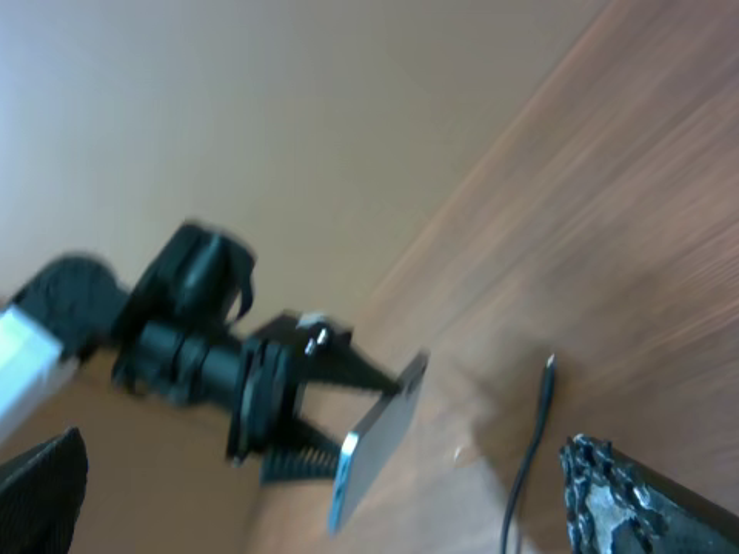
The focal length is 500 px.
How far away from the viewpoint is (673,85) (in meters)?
0.363

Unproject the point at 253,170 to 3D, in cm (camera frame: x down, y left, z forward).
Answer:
(-15.1, 16.5, 69.3)

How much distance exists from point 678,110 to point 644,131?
2.7 cm

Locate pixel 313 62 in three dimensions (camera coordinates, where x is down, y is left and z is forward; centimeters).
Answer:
(-25.0, 6.6, 57.6)

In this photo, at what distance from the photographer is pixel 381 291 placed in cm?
80.8

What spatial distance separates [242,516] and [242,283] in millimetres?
751

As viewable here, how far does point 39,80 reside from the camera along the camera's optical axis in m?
0.634

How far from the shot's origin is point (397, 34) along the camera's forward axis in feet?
1.781

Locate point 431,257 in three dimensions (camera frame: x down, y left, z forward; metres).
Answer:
(-0.025, -0.079, 0.657)

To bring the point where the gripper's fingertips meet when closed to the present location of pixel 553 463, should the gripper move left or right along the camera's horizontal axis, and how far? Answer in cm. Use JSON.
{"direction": "right", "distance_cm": 12.0}

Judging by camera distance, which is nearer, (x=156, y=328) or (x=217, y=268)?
(x=156, y=328)

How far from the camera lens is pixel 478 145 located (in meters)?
0.624

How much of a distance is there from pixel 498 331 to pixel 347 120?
33.5cm

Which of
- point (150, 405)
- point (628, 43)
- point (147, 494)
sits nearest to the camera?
point (628, 43)

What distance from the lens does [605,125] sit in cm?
41.9

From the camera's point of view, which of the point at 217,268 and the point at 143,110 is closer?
the point at 217,268

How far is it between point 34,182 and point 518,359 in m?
0.787

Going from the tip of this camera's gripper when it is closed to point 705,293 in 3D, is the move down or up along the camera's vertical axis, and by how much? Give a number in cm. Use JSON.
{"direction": "up", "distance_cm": 2.6}

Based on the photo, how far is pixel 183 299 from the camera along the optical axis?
353 mm

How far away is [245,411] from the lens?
32.8 cm

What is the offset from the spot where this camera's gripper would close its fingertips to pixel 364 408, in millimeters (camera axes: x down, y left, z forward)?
(137, 0, 560)

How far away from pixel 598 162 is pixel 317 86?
33.7cm

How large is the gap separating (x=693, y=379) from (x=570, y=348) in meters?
0.092

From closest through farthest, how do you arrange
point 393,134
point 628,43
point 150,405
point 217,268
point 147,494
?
point 217,268 < point 628,43 < point 393,134 < point 147,494 < point 150,405

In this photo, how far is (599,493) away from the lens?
8.8 cm

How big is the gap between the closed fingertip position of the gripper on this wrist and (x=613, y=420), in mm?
244
